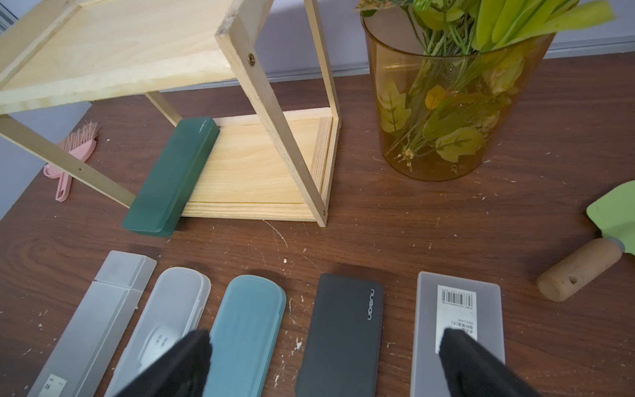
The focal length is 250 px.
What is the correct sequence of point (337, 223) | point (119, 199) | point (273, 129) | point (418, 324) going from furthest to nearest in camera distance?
point (119, 199) → point (337, 223) → point (418, 324) → point (273, 129)

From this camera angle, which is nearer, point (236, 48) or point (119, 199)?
point (236, 48)

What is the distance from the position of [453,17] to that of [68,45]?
35.5cm

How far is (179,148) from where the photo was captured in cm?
42.2

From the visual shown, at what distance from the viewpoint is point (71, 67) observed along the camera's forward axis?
0.21 m

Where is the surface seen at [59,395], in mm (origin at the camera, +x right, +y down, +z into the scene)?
(-304, 216, 284)

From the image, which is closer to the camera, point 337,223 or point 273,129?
point 273,129

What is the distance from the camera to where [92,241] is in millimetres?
437

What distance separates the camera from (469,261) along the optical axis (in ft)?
0.89

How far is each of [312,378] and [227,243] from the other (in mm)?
201

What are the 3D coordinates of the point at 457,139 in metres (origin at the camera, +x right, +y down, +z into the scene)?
(0.145, -0.056, 0.261)

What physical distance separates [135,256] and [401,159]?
39.6 cm

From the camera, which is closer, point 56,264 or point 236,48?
point 236,48

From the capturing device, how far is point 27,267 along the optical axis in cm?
44.5

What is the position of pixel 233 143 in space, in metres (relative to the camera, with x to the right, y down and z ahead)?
(-0.146, -0.089, 0.433)

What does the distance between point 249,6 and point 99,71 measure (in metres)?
0.13

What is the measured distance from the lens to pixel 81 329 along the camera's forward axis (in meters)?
0.32

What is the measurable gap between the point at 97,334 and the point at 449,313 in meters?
0.42

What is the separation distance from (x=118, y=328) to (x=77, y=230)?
0.26 metres

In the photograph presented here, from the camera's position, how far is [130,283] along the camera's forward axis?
1.116 feet

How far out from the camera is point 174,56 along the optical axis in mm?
172

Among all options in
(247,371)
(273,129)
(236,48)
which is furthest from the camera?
(247,371)

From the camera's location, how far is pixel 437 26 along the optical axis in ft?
0.78
